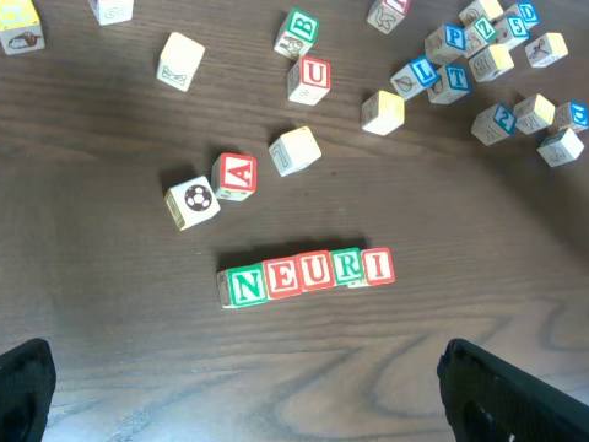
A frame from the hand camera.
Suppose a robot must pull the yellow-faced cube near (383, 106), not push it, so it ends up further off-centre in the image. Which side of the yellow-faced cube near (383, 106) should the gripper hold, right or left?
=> right
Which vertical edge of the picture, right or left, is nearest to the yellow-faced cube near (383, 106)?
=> right
